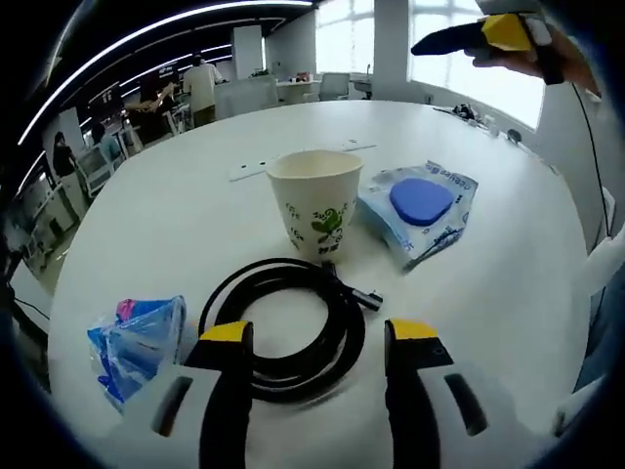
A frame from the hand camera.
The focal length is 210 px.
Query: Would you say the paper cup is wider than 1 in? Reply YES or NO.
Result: YES
